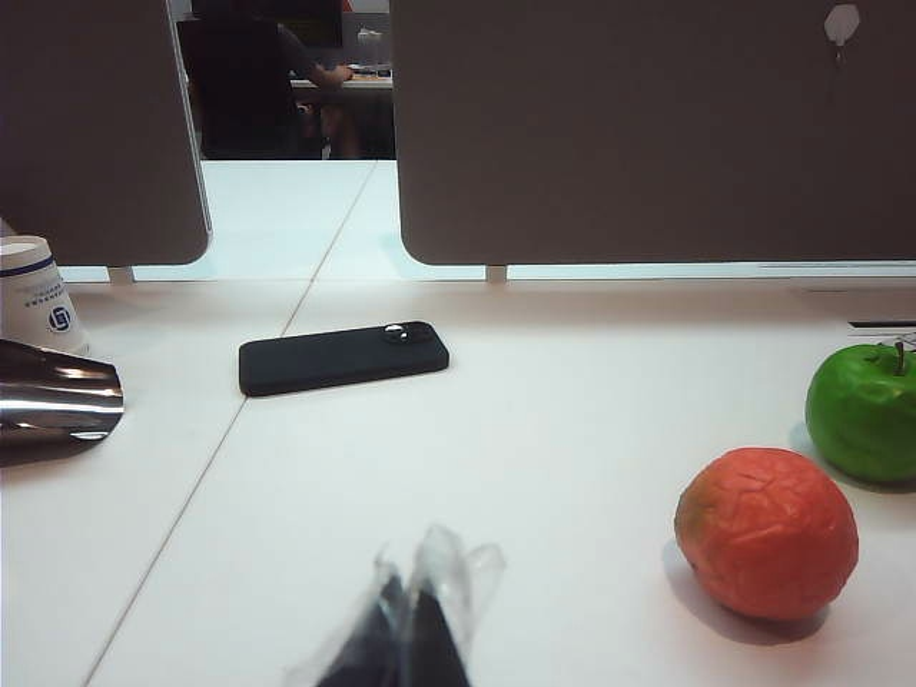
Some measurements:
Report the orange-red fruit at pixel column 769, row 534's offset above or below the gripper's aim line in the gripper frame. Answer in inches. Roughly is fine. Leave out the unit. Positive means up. -5
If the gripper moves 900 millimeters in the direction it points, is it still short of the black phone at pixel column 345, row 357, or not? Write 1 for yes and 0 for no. 0
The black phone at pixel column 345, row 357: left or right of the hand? left
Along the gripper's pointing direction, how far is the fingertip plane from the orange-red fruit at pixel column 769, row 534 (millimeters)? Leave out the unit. 133
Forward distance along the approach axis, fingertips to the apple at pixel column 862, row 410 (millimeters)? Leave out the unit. 240
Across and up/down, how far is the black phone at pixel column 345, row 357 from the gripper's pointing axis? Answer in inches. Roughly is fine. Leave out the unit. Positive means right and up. (-4, -7)
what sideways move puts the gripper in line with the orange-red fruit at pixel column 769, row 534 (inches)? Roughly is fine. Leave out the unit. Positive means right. 5
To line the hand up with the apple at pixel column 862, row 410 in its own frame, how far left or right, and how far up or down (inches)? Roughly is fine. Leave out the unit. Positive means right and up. (9, -5)
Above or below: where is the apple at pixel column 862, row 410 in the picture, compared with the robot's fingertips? above
